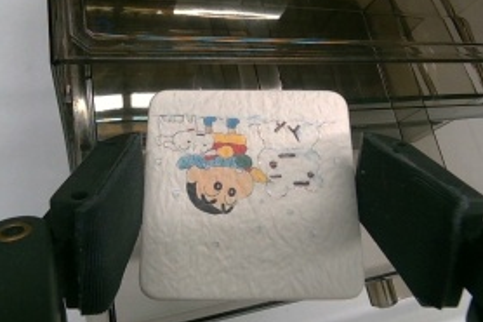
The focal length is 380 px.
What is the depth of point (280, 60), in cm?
13.7
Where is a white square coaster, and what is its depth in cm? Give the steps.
Position in the image: (249, 230)
Edge pixels: (145, 194), (355, 194)
Apparent size = 355 − 145 = 210 px
Real size ≈ 5.4 cm
Depth = focal length × real size / apparent size = 380 × 5.4 / 210 = 9.8 cm
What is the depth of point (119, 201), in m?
0.080
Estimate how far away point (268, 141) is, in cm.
10.1
